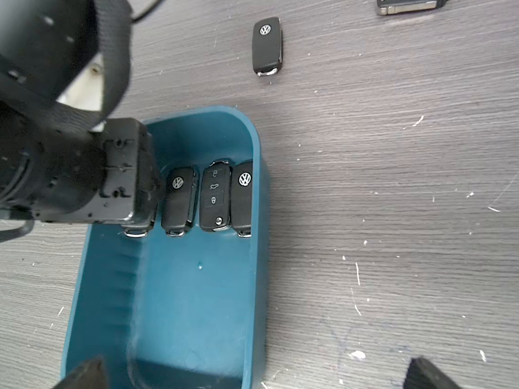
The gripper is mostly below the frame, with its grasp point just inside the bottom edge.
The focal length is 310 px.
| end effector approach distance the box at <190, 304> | 16.0 cm |
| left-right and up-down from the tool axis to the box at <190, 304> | Left 7.3 cm and down 13.4 cm |
